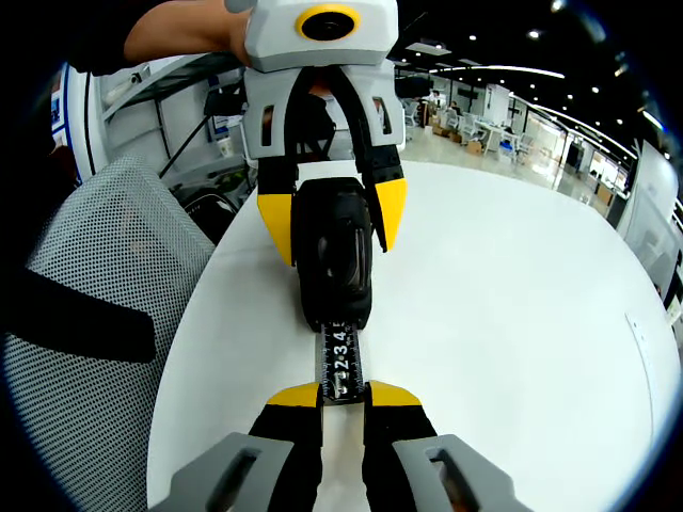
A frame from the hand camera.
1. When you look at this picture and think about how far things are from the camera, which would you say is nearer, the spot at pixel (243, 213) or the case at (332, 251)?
The case at (332, 251)
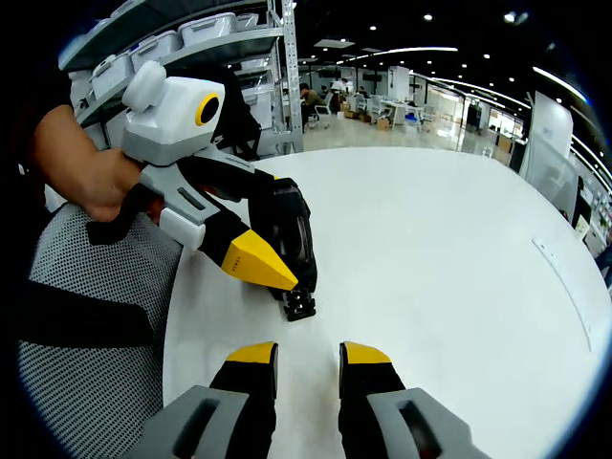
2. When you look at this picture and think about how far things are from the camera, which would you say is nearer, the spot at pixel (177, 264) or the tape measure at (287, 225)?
The tape measure at (287, 225)
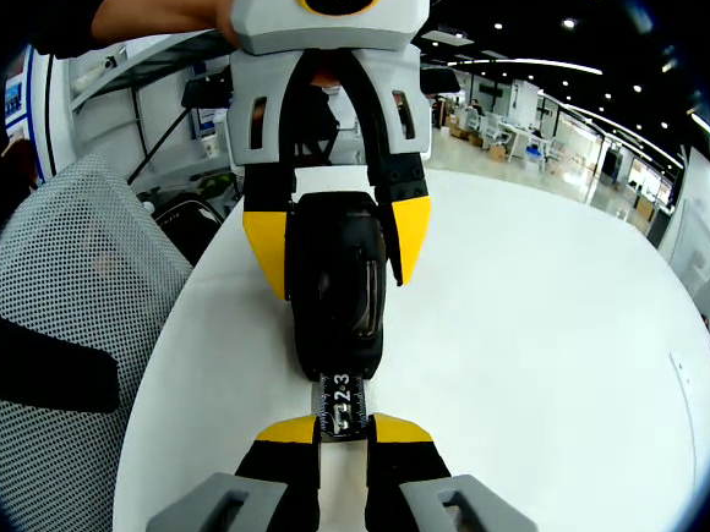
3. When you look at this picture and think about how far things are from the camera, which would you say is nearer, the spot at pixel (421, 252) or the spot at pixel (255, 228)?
The spot at pixel (255, 228)
